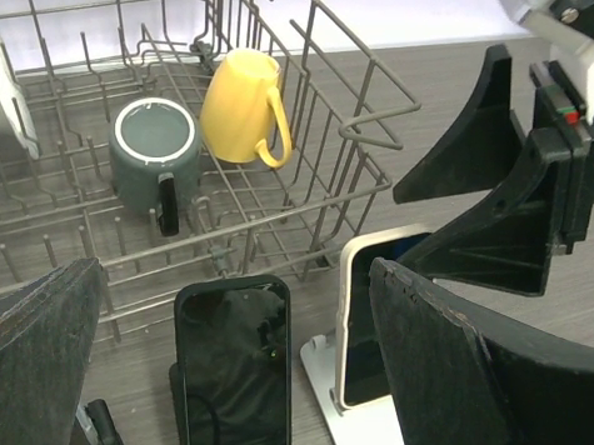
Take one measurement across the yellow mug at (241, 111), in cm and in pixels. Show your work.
Real size: about 11.2 cm
Endpoints: (232, 50), (250, 160)
Size in the image = sqrt((250 - 232)^2 + (160 - 50)^2) = 111 px
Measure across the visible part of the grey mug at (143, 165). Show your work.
Real size: about 7.8 cm
Endpoints: (112, 164), (199, 168)
Size in the image = sqrt((199 - 112)^2 + (168 - 164)^2) = 87 px
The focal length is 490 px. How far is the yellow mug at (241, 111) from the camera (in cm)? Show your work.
Distance from the camera = focal length * real size / size in the image = 490 * 11.2 / 111 = 49.4 cm
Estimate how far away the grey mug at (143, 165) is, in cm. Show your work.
Distance from the camera = focal length * real size / size in the image = 490 * 7.8 / 87 = 43.9 cm
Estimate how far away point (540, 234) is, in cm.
25.5
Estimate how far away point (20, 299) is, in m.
0.106
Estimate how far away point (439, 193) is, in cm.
34.5
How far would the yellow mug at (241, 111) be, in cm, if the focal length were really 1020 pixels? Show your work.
Distance from the camera = focal length * real size / size in the image = 1020 * 11.2 / 111 = 102.9 cm
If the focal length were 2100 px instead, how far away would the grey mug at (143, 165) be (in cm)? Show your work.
Distance from the camera = focal length * real size / size in the image = 2100 * 7.8 / 87 = 188.3 cm
